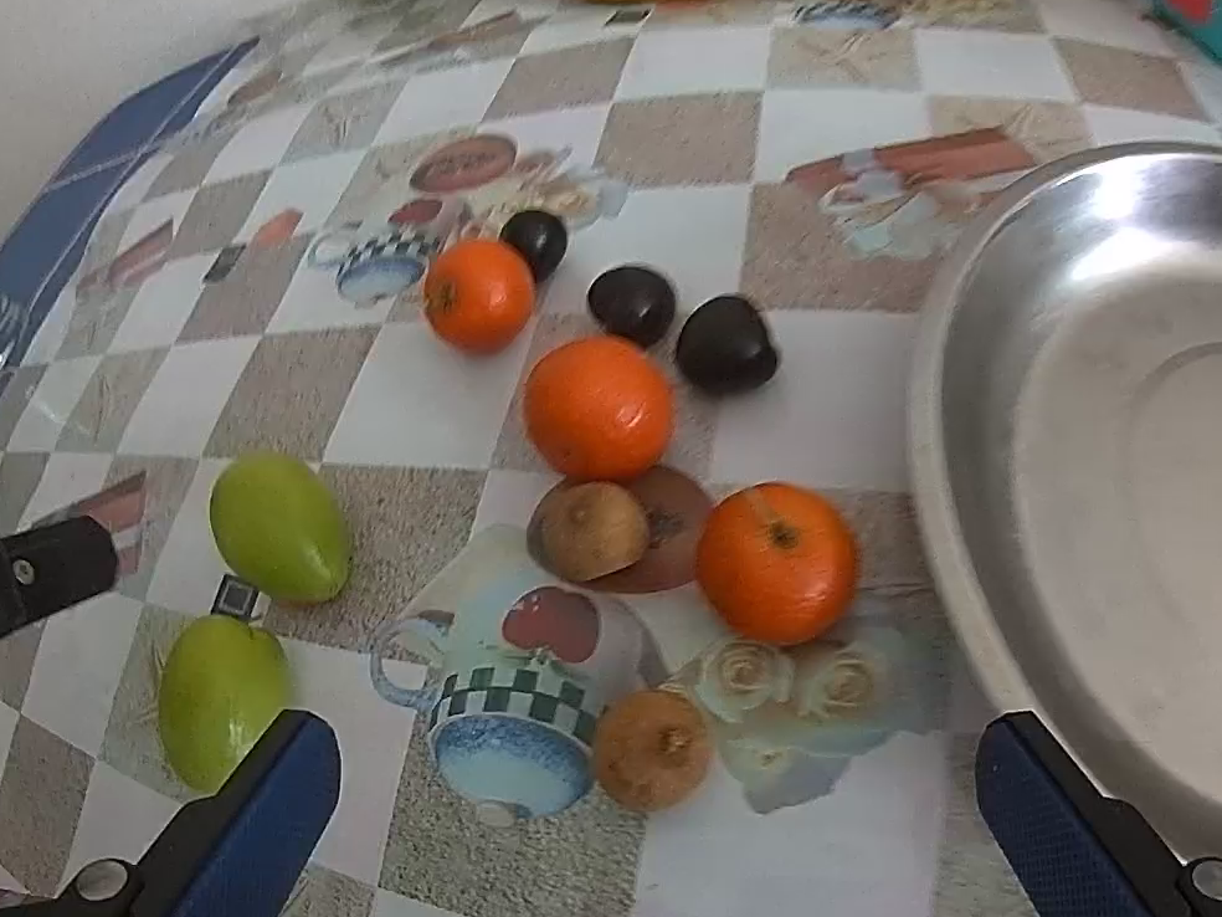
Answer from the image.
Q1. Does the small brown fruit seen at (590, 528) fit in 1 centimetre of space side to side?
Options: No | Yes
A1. No

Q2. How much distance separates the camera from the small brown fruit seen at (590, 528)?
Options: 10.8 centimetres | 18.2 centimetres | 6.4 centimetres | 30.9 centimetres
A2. 18.2 centimetres

